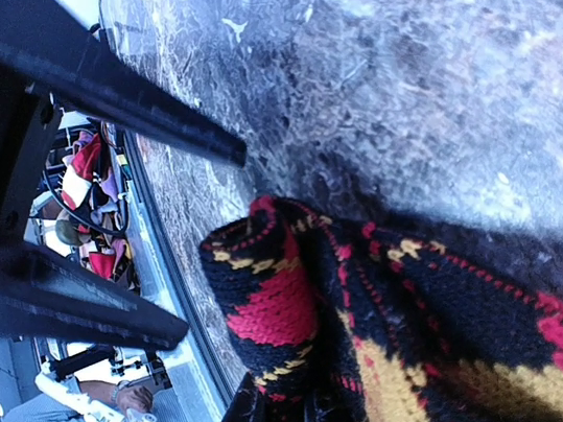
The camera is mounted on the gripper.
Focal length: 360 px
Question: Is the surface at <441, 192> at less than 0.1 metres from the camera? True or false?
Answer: True

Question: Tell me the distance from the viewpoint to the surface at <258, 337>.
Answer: Around 0.067 metres

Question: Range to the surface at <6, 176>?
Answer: Around 0.093 metres

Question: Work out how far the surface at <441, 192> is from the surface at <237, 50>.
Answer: Around 0.075 metres

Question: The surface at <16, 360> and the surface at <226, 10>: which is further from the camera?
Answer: The surface at <16, 360>

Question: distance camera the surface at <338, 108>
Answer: Around 0.067 metres

